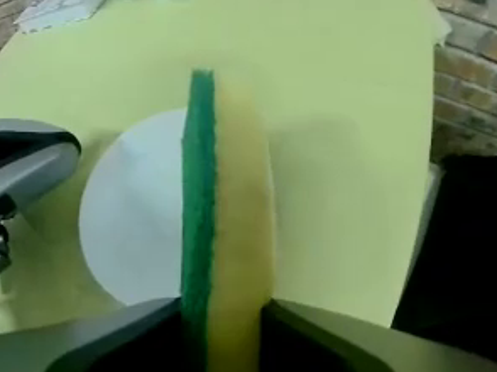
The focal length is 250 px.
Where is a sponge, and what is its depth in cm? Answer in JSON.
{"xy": [225, 151], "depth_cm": 10.6}
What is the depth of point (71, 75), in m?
0.303
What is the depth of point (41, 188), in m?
0.168
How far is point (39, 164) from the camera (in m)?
0.158
